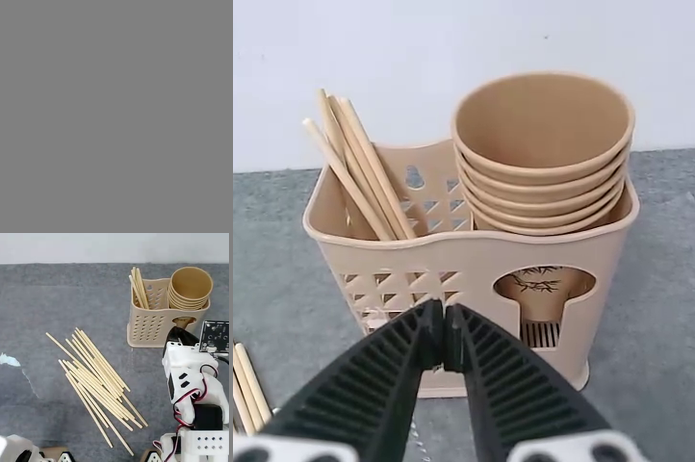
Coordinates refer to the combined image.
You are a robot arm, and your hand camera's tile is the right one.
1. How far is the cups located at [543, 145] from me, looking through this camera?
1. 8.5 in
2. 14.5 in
1
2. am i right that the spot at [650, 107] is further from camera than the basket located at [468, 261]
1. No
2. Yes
2
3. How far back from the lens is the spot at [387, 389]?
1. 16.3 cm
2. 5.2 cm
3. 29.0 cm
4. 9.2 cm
4
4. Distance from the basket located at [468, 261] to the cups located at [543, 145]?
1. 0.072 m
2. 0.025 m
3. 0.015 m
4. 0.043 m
1
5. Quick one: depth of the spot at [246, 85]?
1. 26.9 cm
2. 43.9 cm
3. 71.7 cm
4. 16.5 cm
2
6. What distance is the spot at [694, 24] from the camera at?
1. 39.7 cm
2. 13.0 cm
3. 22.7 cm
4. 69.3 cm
1
